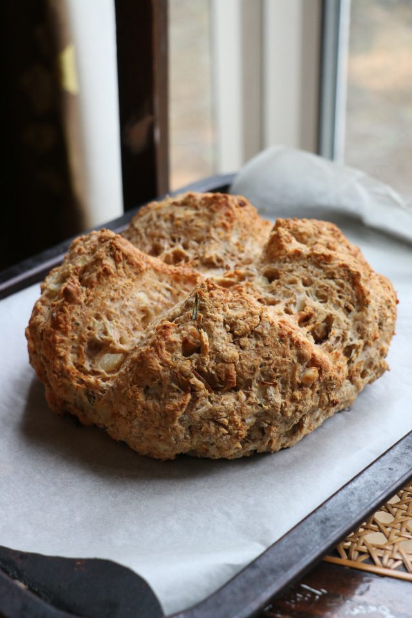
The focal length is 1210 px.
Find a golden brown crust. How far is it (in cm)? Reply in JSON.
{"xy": [212, 330], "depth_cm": 63.2}
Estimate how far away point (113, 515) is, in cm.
61.5
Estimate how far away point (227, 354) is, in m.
0.627
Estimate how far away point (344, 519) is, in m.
0.587
